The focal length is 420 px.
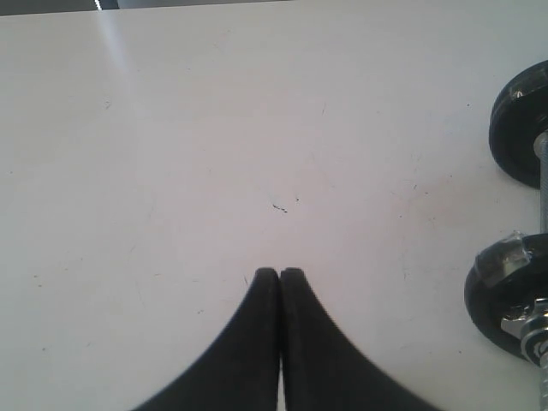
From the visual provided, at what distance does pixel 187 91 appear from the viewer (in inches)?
18.76

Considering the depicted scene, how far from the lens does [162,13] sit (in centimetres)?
68.1

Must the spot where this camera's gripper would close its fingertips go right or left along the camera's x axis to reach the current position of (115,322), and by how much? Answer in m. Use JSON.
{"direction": "left", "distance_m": 0.097}

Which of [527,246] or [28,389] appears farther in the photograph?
[28,389]

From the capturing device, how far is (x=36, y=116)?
0.455 metres

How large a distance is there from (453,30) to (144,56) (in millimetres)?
407

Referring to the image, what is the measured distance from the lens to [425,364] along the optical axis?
0.742 feet

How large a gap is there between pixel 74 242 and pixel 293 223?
6.32 inches

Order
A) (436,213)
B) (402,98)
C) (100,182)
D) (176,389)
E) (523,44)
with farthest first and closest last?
(523,44) > (402,98) > (100,182) > (436,213) > (176,389)

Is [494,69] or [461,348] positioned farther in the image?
[494,69]

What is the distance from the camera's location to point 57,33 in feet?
2.109

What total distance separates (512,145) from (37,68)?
54.8 centimetres

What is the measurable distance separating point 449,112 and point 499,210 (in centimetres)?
13.4

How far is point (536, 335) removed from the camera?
192mm

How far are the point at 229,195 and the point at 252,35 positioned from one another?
1.085 ft

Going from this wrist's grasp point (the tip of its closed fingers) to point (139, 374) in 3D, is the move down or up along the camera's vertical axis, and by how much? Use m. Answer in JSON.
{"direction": "down", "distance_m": 0.071}

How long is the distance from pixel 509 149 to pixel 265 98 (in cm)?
24.1

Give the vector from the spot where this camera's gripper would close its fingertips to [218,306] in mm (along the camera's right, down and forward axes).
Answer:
(-35, 42, 141)

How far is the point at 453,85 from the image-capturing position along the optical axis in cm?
44.8

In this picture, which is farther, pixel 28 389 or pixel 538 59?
pixel 538 59

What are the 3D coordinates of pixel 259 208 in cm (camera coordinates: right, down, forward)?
(-1.0, 1.7, 32.4)

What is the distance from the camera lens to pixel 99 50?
1.912ft

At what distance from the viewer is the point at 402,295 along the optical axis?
259 millimetres

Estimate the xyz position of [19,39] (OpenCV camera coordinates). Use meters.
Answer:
(-0.378, -0.219, 0.635)

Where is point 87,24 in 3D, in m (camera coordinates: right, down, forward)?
(-0.289, -0.254, 0.667)

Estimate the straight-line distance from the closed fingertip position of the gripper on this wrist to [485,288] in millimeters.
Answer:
129

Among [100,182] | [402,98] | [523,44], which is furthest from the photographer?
[523,44]
